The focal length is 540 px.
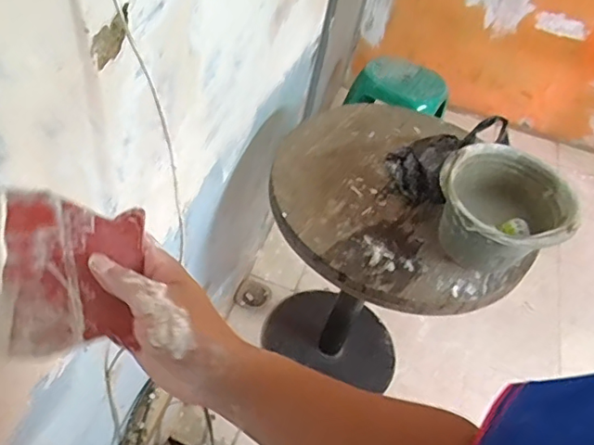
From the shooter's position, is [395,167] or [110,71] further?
[395,167]

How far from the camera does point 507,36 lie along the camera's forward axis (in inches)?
101.20

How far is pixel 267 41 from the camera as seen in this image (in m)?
1.14

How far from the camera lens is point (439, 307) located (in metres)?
1.07

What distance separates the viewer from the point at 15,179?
0.46 meters

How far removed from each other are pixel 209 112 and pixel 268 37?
32.2 cm

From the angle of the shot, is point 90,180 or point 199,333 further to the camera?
point 90,180

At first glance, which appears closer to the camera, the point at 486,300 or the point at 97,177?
the point at 97,177

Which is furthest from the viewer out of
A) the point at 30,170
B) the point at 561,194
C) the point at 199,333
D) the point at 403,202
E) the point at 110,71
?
the point at 403,202

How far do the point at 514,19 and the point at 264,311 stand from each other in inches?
73.58

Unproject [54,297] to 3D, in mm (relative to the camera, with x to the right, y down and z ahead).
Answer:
(-177, 55, 381)

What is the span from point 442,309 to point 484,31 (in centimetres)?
202.8

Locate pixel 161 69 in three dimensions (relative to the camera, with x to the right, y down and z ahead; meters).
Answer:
(-0.170, -0.193, 0.667)

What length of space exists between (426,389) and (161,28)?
1.52 metres

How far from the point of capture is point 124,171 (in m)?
0.68

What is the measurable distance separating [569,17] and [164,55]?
2.33m

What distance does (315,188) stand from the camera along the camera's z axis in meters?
1.14

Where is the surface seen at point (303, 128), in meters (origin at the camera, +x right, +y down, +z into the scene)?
(0.015, -0.220, 1.270)

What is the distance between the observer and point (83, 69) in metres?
0.51

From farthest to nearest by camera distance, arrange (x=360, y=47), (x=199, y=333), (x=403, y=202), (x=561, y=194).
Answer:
(x=360, y=47) → (x=403, y=202) → (x=561, y=194) → (x=199, y=333)

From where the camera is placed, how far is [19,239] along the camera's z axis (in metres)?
0.38

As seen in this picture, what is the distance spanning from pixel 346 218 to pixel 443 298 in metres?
0.24

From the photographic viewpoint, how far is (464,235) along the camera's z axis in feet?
3.42
